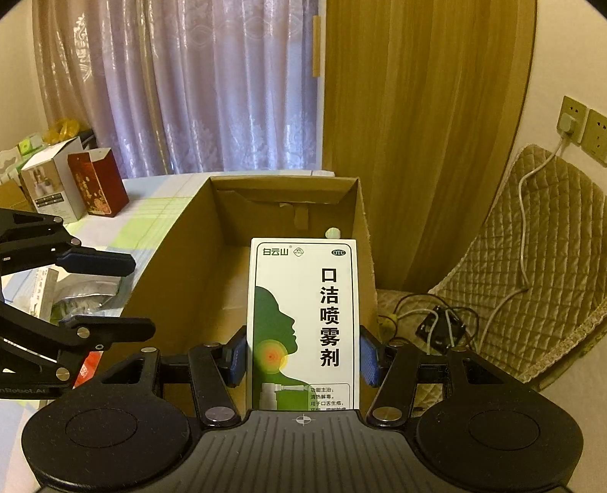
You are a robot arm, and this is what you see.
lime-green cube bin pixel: no lime-green cube bin in view
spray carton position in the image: (x=304, y=323)
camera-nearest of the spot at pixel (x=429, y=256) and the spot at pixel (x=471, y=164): the spot at pixel (x=471, y=164)
